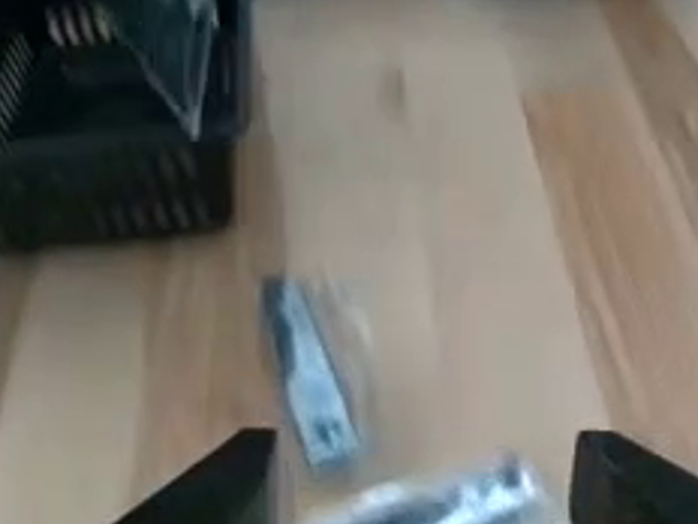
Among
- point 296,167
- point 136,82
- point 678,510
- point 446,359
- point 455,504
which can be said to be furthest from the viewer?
point 136,82

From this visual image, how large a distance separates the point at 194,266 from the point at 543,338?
11.8cm

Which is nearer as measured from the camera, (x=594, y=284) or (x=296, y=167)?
(x=594, y=284)

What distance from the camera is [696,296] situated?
302 millimetres

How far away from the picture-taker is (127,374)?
0.298 m

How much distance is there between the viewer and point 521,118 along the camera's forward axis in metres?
0.375

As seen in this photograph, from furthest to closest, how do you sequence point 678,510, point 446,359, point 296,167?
point 296,167 → point 446,359 → point 678,510

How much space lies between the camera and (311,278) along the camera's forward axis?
12.67 inches

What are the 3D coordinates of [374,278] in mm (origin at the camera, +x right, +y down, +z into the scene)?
(8, 6, 319)

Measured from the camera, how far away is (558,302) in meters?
0.306

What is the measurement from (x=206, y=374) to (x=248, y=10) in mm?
140

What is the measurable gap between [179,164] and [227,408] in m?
0.080

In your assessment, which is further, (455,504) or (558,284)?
(558,284)

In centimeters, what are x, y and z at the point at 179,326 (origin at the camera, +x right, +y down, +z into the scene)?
(-5.4, 2.1, 31.1)

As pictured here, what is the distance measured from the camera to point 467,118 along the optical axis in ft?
1.239

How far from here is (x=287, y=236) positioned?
33.7 cm

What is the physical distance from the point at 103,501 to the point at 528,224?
16.4cm

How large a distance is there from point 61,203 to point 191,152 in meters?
0.049

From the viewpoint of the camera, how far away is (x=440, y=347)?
29.6 centimetres

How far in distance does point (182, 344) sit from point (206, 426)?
0.034 meters

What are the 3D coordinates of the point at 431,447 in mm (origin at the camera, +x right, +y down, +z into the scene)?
(23, 51, 270)

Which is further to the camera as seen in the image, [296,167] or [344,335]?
[296,167]

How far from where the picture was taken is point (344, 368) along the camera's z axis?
29.4cm
